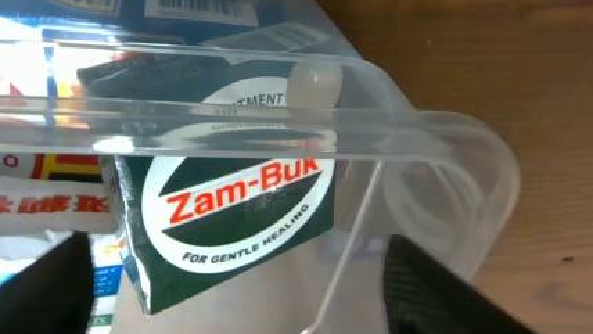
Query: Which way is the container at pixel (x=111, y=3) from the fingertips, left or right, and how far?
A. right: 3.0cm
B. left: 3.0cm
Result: B
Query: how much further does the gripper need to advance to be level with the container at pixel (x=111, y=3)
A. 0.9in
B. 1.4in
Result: B
